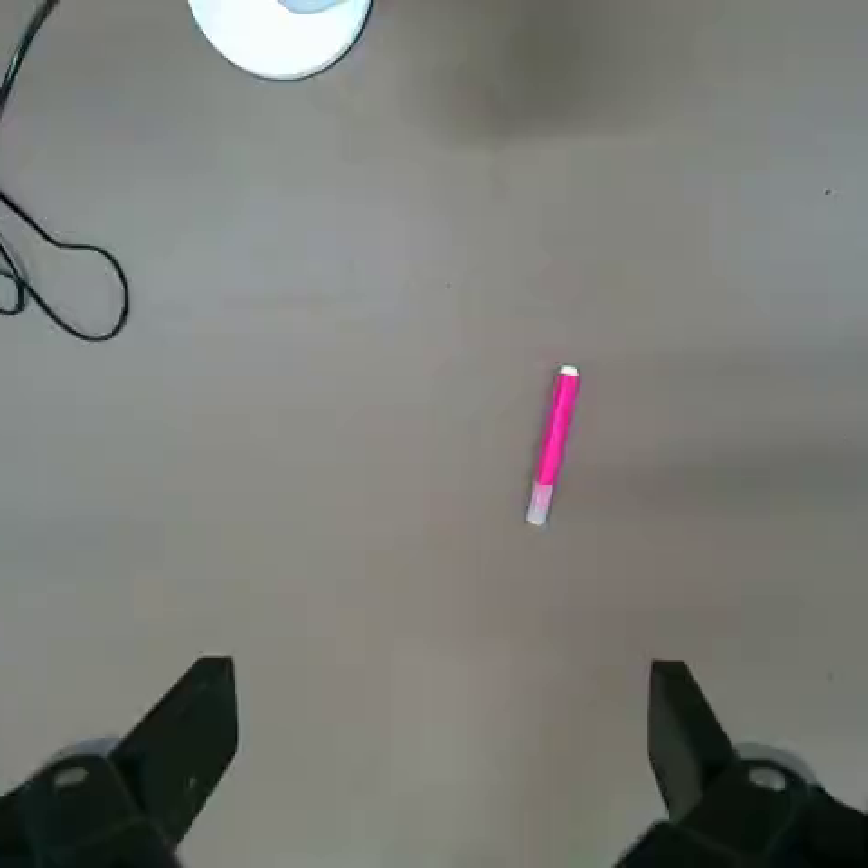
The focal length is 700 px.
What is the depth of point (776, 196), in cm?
53.4
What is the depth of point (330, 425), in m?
0.582
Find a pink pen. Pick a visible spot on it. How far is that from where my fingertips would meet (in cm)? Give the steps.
Where the fingertips would meet: at (447, 671), depth ≈ 15.6 cm
Pink pen: at (566, 378), depth ≈ 55.6 cm
Ahead = object depth - fingertip depth = 55.6 - 15.6 = 40.0 cm
Right of the fingertips ≈ 7.4 cm
Down from the fingertips ≈ -10.2 cm
Distance = √(ahead² + right² + down²) = √(40.0² + 7.4² + (-10.2)²) = 41.9 cm
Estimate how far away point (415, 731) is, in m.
0.631
